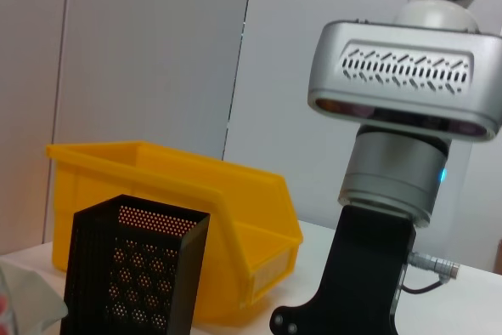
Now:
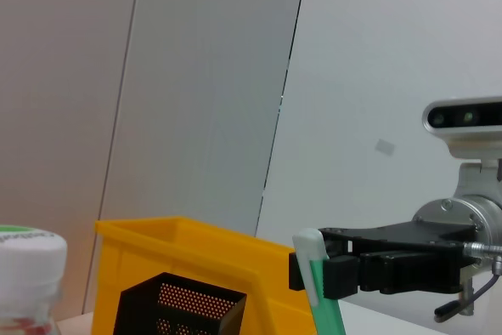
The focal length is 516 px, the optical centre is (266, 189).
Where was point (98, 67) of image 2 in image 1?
out of view
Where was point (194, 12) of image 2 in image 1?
out of view
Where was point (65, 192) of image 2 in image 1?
[12, 115]
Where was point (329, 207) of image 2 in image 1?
[297, 130]
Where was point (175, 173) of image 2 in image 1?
[132, 96]
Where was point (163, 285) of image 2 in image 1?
[122, 207]
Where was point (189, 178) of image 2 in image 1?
[149, 101]
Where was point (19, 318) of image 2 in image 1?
out of view
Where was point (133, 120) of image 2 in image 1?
[82, 35]
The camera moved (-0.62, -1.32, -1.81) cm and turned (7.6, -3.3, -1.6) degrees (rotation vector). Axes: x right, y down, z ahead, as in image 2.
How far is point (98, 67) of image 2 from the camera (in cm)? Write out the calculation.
In image 1: out of view, so can't triangulate
Depth by eye ≈ 54.2 cm
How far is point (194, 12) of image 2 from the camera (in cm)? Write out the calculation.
In image 1: out of view, so can't triangulate
Depth by eye ≈ 66.9 cm
